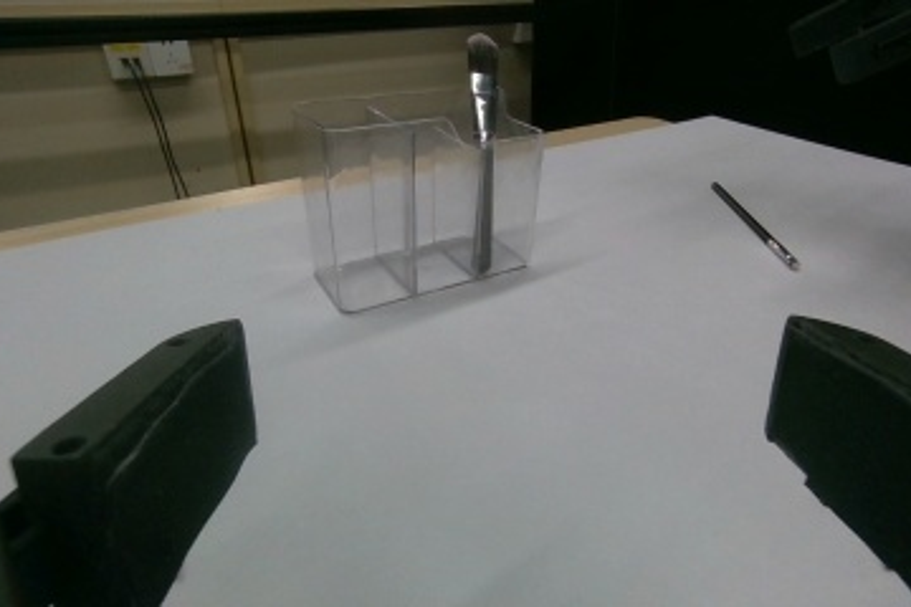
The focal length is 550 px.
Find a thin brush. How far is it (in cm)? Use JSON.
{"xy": [484, 54], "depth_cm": 32.6}
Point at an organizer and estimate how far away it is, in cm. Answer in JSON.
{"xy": [390, 150], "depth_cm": 26.3}
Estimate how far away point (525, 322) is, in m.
0.30
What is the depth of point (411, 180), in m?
0.28
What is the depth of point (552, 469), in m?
0.21
